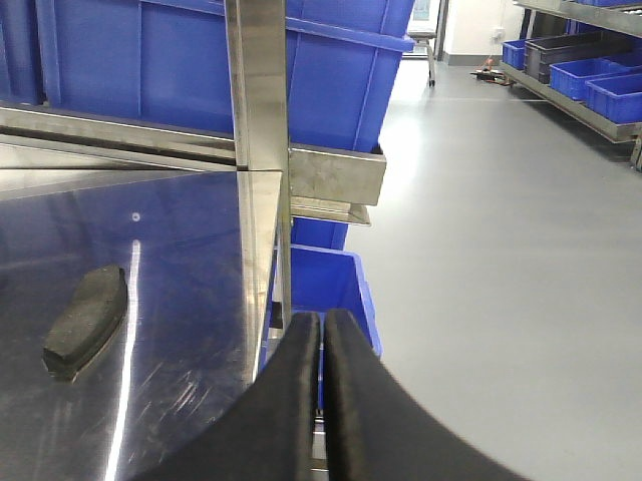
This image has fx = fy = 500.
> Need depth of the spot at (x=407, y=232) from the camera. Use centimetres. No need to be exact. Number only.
226
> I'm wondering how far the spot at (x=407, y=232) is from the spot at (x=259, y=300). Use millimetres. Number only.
1924
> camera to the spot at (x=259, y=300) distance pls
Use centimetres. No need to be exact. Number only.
39
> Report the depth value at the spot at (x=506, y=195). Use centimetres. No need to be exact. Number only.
263
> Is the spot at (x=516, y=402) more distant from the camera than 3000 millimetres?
no
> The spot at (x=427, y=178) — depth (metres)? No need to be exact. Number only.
2.82
